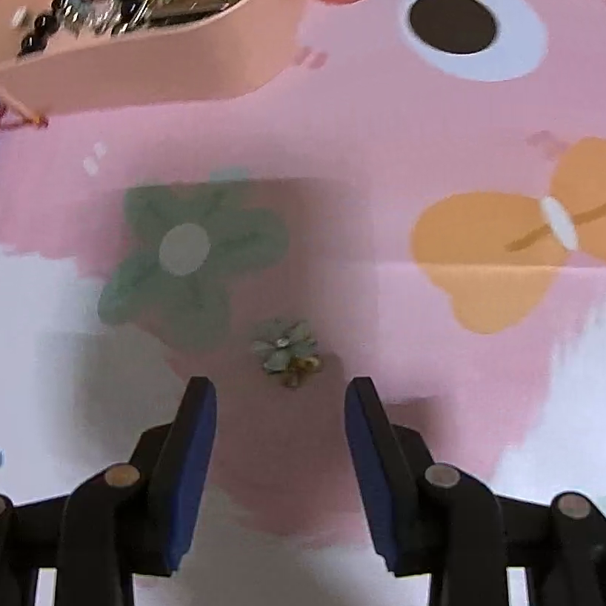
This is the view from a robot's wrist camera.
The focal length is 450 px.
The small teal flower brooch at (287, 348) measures 0.02 m across.
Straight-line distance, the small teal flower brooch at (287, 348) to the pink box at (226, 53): 0.11 m.
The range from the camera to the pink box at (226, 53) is 0.16 m.
